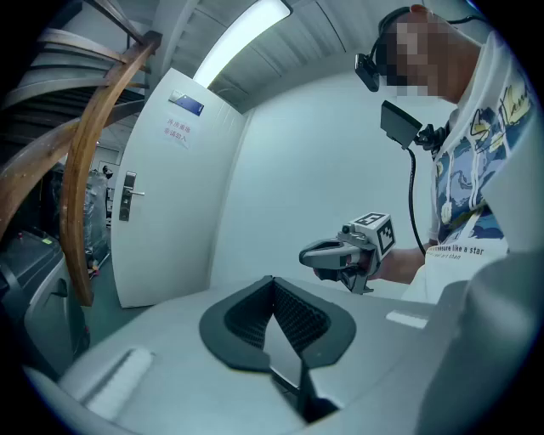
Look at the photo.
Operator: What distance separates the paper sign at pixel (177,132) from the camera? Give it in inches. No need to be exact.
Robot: The camera sees the paper sign at pixel (177,132) at a depth of 29 in.
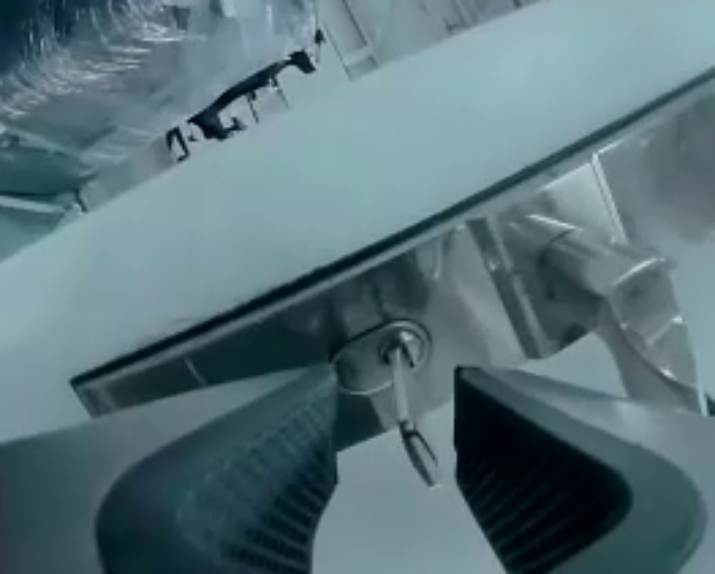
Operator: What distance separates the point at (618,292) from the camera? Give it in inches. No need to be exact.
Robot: The camera sees the point at (618,292) at a depth of 4 in.
